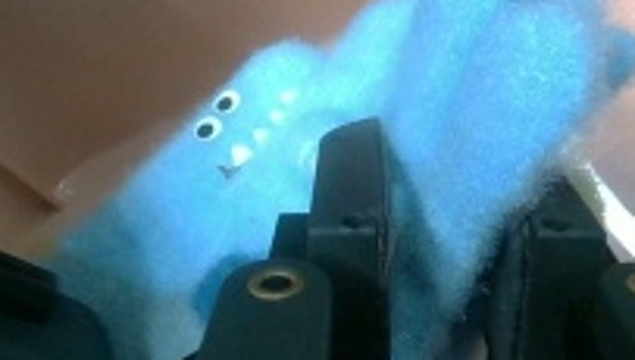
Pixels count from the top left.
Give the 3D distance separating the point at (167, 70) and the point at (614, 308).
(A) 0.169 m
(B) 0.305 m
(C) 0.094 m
(A) 0.169 m
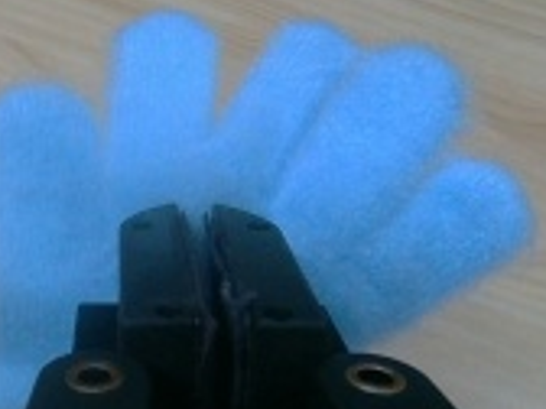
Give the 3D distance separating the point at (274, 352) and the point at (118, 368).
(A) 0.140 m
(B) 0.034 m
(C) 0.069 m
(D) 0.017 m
(D) 0.017 m
